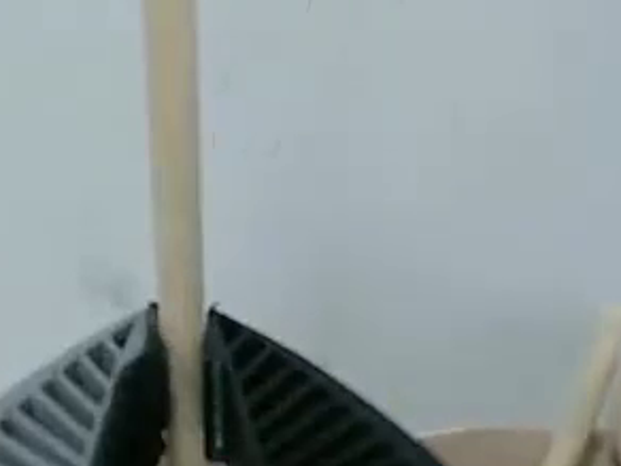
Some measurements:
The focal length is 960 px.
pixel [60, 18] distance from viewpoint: 30.1 centimeters
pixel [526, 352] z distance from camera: 38.1 centimeters
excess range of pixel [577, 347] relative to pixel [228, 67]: 7.3 centimeters
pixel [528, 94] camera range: 33.2 centimeters
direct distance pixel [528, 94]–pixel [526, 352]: 10.4 centimeters
